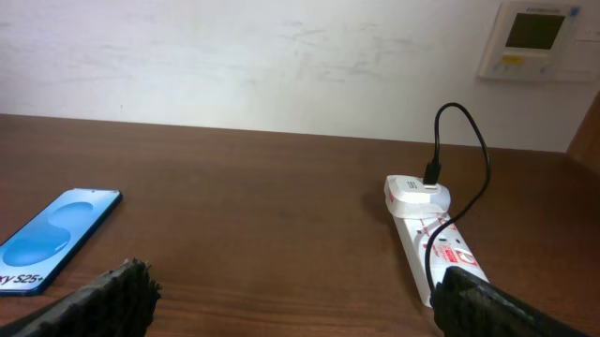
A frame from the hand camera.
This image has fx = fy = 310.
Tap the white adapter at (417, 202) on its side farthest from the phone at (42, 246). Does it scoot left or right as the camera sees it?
Left.
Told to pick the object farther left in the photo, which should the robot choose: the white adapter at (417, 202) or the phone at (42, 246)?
The phone.
